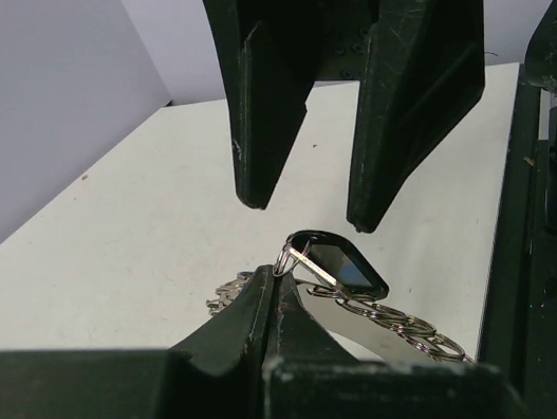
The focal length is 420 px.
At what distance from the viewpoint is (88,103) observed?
79.9cm

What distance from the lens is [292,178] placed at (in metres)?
0.527

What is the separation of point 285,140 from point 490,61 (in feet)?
1.927

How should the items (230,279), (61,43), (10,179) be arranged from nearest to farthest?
1. (230,279)
2. (10,179)
3. (61,43)

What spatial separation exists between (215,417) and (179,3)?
885mm

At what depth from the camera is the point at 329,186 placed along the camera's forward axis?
0.487 m

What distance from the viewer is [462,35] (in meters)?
0.147

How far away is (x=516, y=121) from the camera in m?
0.472

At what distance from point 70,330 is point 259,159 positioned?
37.2 cm

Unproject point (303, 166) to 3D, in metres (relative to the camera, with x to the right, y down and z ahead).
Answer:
(0.033, -0.055, 0.541)

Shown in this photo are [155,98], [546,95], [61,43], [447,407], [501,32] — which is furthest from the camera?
[155,98]

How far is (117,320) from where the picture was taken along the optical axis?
42.6 centimetres

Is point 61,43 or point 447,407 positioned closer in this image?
point 447,407

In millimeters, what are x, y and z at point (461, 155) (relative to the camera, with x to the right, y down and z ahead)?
(201, -60, 453)

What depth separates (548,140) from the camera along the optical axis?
41.0cm

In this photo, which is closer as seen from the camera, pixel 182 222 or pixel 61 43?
pixel 182 222

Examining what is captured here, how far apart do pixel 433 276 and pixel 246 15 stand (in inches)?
10.27

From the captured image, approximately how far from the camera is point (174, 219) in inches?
21.39

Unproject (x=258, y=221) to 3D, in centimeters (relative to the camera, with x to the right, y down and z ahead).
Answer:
(-2.3, 1.4, 47.9)

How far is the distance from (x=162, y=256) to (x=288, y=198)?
0.534 feet

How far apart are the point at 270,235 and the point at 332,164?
0.134m

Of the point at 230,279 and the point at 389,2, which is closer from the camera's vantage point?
the point at 389,2

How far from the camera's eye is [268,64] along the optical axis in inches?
6.59
